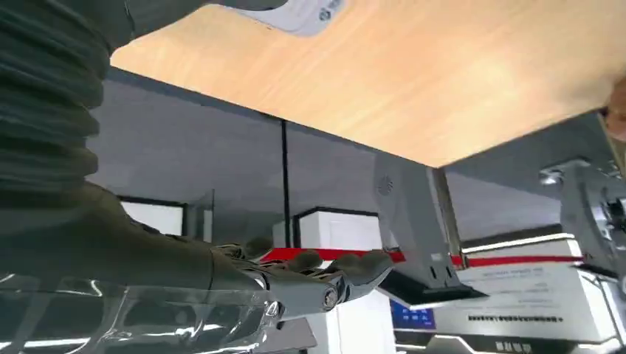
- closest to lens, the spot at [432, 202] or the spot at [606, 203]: spot at [432, 202]
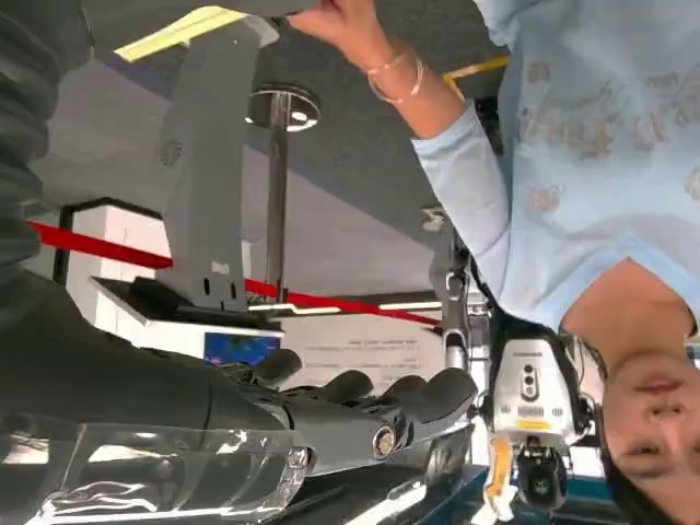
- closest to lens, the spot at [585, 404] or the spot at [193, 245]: spot at [193, 245]
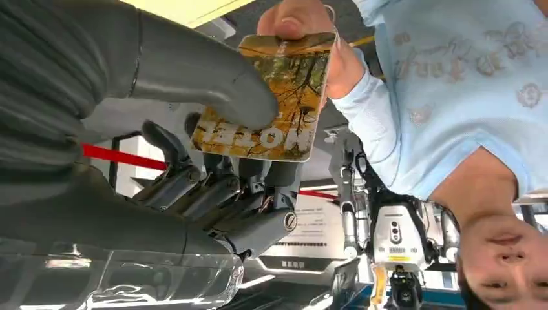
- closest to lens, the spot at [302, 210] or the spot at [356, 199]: spot at [356, 199]
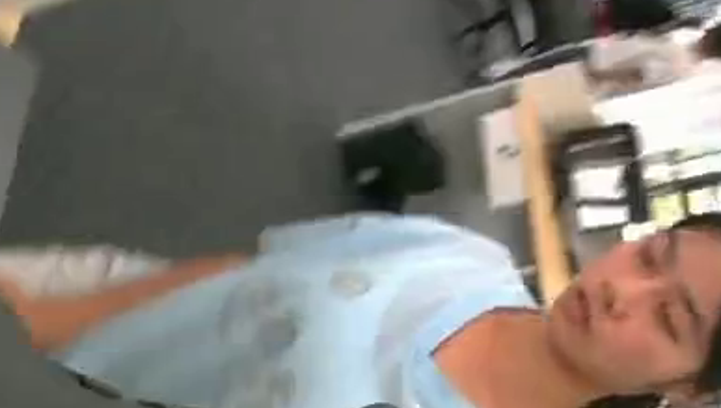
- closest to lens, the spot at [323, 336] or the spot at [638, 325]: spot at [638, 325]
